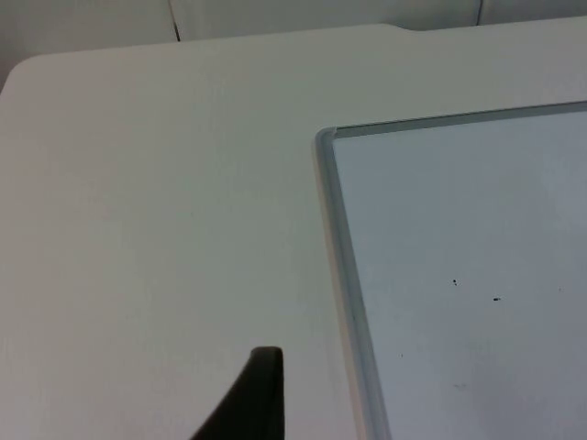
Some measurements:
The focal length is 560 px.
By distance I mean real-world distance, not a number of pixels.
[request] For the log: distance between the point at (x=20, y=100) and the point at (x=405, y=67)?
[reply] 456 mm.
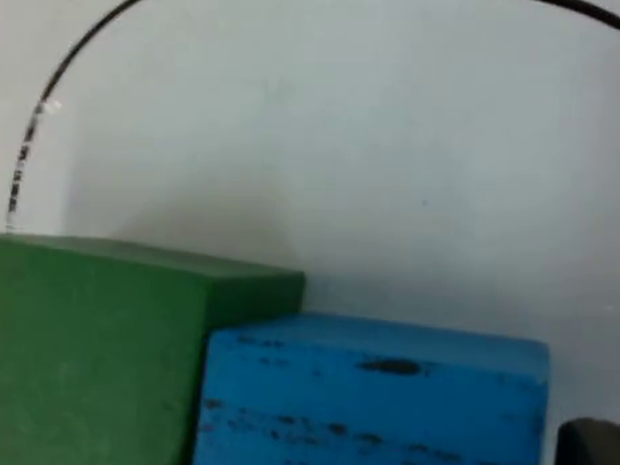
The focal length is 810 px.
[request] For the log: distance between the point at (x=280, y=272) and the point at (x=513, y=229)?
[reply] 47 mm.
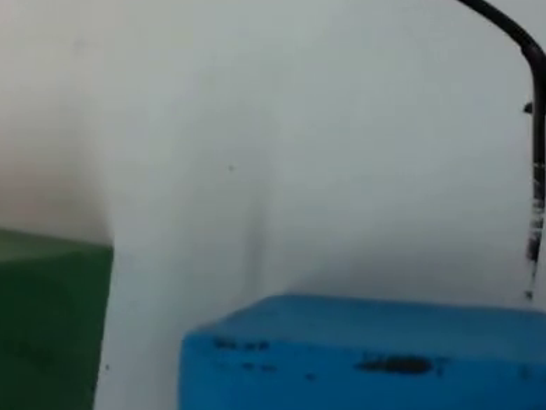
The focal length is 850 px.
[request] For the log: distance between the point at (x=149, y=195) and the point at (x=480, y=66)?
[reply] 67 mm.
